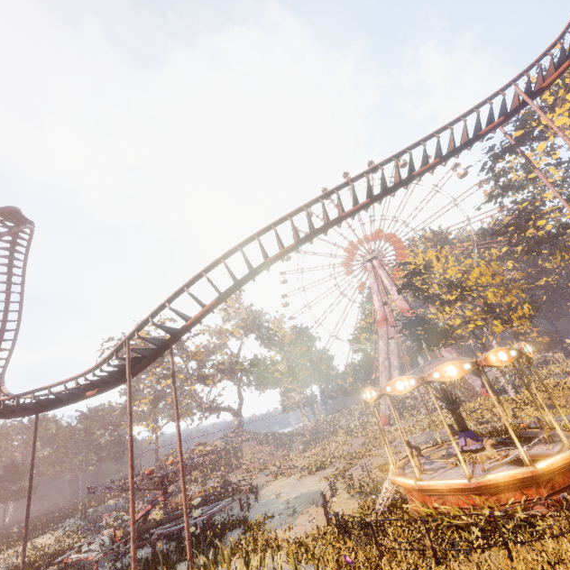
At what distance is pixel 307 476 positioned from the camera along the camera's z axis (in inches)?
981

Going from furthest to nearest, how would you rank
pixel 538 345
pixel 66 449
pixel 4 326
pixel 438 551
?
pixel 66 449 → pixel 538 345 → pixel 4 326 → pixel 438 551

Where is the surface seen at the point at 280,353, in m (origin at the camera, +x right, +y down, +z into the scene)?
(-1.09, 18.71, 78.12)

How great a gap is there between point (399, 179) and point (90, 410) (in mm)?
84634

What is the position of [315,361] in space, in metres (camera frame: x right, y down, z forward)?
(8.29, 20.91, 79.03)

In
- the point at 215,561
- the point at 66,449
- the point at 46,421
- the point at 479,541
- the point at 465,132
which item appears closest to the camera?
the point at 479,541

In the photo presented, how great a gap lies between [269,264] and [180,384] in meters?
73.7

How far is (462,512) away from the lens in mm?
9657

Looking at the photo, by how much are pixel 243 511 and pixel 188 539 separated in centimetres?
1104

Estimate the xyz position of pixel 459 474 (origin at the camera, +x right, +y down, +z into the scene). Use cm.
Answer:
(675, 734, 1113)

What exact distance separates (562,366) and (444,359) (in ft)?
167

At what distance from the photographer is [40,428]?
6636 centimetres

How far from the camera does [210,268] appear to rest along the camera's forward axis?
40.6 ft

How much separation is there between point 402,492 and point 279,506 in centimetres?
820

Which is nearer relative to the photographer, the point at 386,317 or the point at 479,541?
the point at 479,541

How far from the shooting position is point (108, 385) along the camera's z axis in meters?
15.1

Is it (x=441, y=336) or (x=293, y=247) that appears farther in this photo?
(x=441, y=336)

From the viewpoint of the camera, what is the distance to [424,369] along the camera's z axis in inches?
535

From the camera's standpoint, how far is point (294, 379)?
64.1m

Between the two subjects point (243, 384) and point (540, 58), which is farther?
point (243, 384)

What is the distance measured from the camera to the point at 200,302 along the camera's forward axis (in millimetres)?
12332

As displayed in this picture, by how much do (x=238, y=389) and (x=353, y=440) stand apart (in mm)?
30979

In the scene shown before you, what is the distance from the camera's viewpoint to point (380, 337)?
48.0 metres
